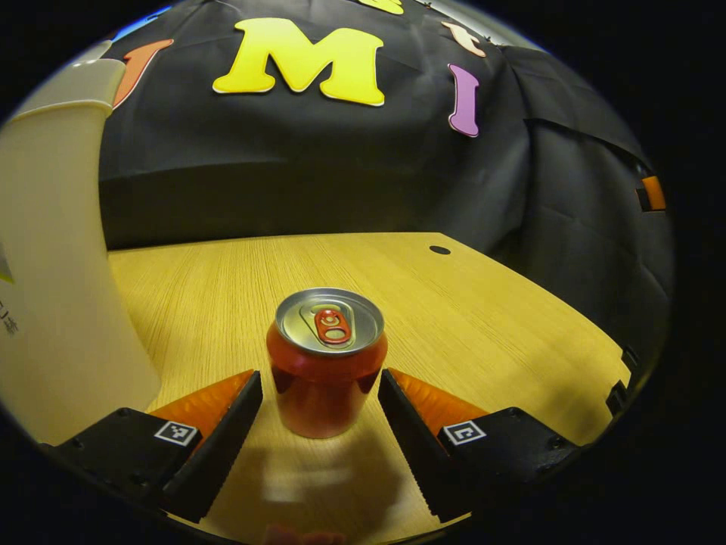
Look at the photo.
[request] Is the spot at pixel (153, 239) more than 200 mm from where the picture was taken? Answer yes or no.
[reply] Yes
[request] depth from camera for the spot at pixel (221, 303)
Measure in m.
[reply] ~0.259 m
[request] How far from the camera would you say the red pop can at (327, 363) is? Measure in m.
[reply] ~0.092 m
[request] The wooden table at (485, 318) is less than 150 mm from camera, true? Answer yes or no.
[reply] No
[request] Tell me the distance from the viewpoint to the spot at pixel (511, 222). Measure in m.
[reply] ~0.721 m
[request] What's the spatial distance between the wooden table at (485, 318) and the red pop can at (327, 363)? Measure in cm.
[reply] ~30.0 cm
